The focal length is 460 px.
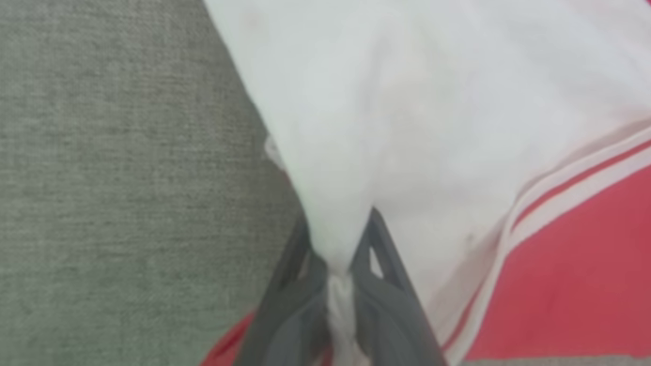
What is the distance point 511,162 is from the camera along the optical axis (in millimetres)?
140

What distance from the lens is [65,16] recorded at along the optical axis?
0.115 meters

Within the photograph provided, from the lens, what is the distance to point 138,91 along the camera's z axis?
118 millimetres

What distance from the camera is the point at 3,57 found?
11.1cm

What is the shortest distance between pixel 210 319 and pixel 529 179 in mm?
102

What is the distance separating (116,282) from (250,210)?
0.119ft

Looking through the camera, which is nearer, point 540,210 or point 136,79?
point 136,79

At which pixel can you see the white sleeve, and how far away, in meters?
[397, 50], 0.130 meters

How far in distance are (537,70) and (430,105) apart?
0.136 feet

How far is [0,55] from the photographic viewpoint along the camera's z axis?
0.111 m

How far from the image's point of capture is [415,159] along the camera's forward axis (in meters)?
0.129

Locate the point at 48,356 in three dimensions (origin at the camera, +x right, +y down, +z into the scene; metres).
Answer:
(-0.065, 0.040, 0.110)

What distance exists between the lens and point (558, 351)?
6.07 inches

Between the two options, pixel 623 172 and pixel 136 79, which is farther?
pixel 623 172

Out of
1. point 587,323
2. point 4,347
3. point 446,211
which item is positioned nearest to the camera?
point 4,347

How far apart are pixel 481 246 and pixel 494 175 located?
0.022 meters

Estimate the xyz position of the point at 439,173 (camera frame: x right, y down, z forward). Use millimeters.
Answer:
(33, -3, 132)

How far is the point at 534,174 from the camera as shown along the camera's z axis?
142 mm
